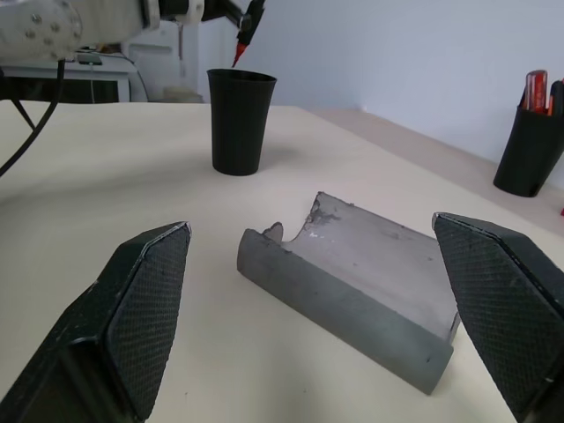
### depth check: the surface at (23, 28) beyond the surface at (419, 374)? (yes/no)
Yes

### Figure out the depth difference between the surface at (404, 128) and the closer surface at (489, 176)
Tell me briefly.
22.2 cm.

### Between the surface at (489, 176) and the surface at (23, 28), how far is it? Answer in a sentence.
That's roughly 62.2 cm.

